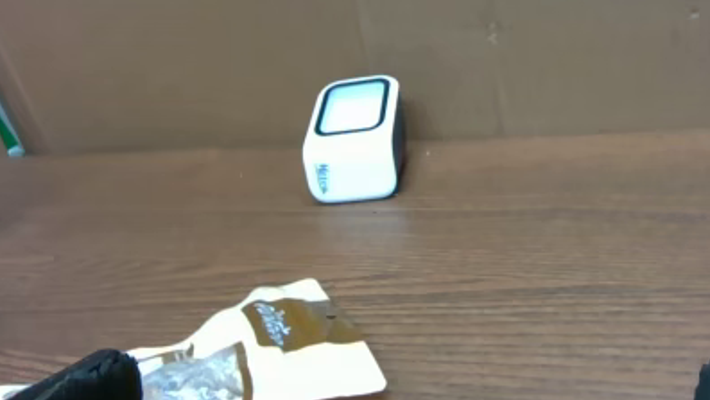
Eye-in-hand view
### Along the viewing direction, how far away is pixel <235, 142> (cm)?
81.0 centimeters

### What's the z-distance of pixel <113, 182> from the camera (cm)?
78.8 centimeters

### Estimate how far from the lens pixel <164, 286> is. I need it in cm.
52.2 centimeters

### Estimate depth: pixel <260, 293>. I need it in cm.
44.6 centimeters

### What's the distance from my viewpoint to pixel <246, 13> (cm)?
70.2 centimeters

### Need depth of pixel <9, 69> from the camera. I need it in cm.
92.6 centimeters

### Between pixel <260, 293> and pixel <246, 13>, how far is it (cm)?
39.2 centimeters

